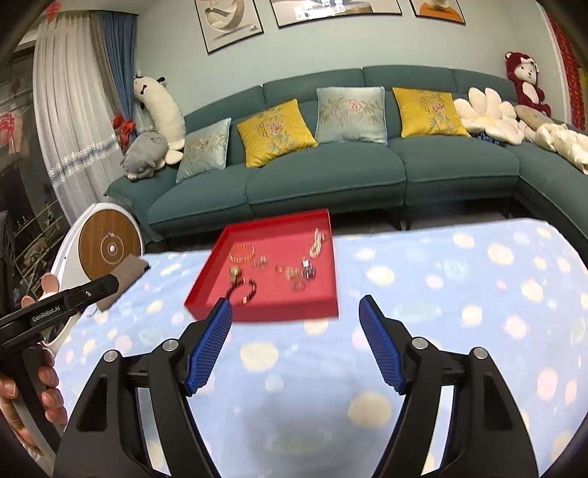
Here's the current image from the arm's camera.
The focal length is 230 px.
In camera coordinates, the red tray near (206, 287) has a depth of 39.8 centimetres.
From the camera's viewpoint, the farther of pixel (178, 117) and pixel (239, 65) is pixel (178, 117).
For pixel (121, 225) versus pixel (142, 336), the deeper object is pixel (121, 225).
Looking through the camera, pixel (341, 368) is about 23.9 centimetres away.
